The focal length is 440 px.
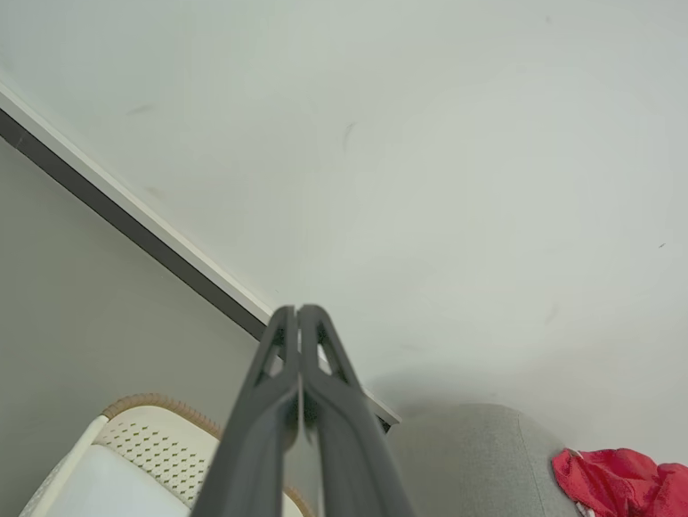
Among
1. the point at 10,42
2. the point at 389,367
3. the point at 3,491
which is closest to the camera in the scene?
the point at 3,491

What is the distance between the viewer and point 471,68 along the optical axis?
1.751 feet

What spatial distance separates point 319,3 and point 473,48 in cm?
18.0

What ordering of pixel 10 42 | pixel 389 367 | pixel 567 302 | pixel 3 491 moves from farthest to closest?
pixel 389 367, pixel 567 302, pixel 10 42, pixel 3 491

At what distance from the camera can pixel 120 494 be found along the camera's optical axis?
415 millimetres

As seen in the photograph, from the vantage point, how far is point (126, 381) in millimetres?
541

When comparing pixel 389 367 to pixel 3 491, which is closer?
pixel 3 491

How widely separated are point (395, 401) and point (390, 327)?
0.206 metres

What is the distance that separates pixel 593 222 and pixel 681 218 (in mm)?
111

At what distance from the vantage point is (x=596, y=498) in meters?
0.572

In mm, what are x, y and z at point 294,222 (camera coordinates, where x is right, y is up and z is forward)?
(-76, 55, 659)

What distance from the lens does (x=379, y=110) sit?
1.849 feet

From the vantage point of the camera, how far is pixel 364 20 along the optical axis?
508mm

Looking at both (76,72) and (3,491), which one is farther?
(76,72)

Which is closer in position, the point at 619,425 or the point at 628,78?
the point at 628,78

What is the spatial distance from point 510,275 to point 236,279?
43.6 centimetres

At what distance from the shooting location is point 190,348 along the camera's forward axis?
2.167ft

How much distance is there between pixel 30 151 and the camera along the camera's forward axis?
23.50 inches

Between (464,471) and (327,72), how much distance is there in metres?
0.560

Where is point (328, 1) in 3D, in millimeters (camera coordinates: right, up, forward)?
(-18, 286, 497)

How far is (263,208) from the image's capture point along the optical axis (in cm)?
64.7

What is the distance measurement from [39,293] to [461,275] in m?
0.602

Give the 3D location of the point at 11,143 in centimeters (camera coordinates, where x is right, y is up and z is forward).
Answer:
(-49.1, 17.2, 58.9)
